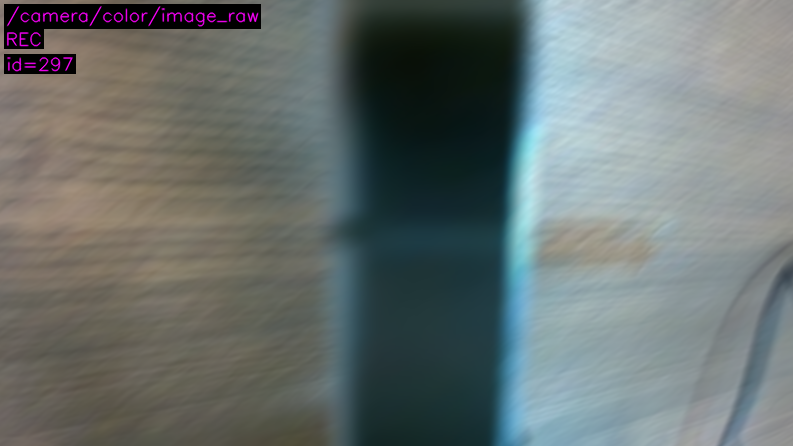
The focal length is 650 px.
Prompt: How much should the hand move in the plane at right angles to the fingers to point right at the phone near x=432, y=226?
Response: 0.1 centimeters right and 4.9 centimeters up, then it's aligned.

